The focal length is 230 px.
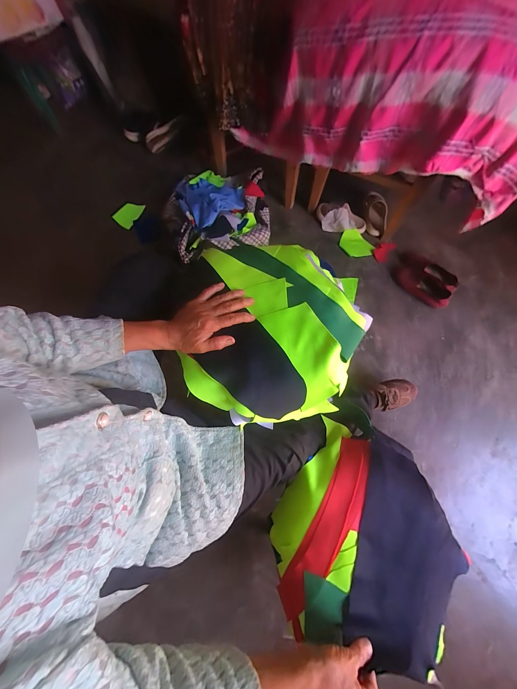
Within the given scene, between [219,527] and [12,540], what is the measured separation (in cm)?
32.8

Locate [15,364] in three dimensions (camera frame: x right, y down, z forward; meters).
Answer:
(-0.246, 0.021, 0.238)

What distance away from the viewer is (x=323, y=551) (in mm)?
425

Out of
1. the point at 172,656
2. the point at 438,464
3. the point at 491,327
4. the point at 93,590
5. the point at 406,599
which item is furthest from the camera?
the point at 491,327

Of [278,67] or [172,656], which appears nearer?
[172,656]

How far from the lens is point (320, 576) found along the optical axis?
41.5 cm

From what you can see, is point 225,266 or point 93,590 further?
point 225,266

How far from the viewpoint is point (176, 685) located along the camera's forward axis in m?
0.267

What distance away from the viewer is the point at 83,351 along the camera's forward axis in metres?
0.346

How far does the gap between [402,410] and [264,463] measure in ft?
1.981

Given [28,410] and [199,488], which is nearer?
[28,410]

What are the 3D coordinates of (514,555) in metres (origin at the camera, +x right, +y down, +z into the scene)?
(0.775, 0.638, 0.691)

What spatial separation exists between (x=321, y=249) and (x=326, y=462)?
795mm

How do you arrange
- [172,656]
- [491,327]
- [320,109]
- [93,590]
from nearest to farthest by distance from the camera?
[93,590] < [172,656] < [320,109] < [491,327]

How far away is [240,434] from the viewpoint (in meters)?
0.475

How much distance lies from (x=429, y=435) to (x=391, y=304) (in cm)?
48.8

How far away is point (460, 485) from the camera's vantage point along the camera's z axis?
2.384 ft

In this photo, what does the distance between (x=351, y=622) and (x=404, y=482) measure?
0.810ft

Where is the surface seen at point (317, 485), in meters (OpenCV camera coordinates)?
(0.119, 0.284, 0.466)

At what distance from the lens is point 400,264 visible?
93.3 cm

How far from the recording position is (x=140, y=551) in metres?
0.320

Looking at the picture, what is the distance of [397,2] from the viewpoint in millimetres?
444

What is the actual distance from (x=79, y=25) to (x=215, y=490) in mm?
2086
